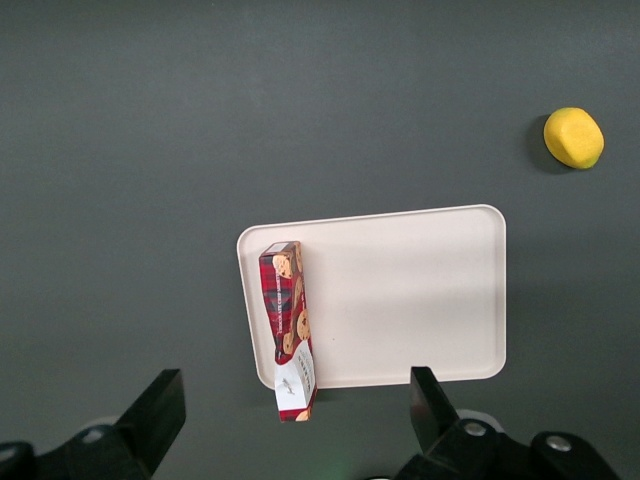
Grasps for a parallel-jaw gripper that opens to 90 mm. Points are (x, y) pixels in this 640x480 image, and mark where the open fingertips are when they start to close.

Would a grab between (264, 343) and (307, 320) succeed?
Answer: Yes

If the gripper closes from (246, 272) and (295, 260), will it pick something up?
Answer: No

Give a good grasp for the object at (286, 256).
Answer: [[262, 336], [311, 328]]

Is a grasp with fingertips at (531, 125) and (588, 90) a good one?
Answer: No

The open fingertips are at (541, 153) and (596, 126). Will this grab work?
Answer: Yes

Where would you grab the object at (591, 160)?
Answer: [[534, 142], [591, 110]]

